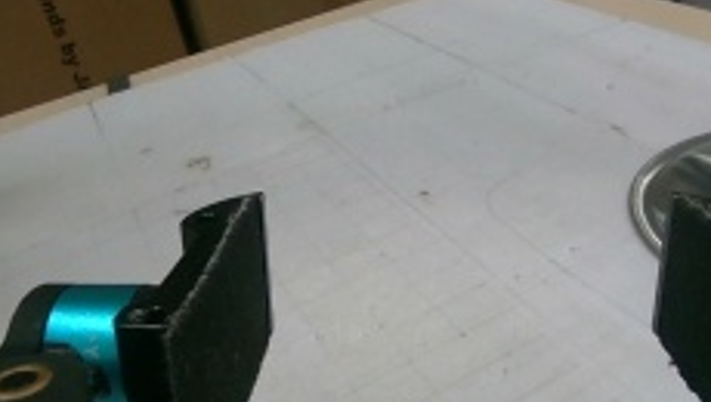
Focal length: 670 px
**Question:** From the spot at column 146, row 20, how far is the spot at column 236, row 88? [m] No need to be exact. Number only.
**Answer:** 1.22

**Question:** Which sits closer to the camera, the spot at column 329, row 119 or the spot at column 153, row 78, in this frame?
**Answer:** spot at column 329, row 119

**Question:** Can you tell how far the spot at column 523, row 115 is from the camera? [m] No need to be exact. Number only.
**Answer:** 0.40

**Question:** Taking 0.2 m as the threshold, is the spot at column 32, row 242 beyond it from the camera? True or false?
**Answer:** True.

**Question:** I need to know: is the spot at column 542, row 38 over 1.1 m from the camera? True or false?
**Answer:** False.

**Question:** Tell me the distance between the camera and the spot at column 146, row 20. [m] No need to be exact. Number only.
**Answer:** 1.63

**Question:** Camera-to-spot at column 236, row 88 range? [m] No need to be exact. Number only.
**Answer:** 0.53

